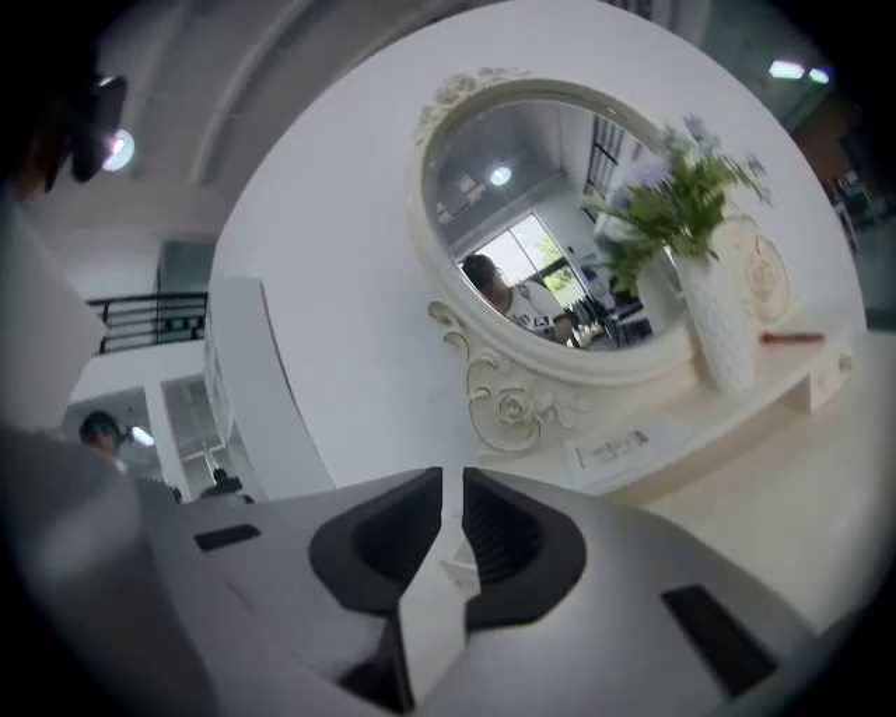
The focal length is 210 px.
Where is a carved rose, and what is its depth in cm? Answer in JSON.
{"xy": [514, 404], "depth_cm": 32.4}
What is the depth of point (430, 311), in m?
0.374
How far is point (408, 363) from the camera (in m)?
0.471
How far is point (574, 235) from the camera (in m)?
0.304
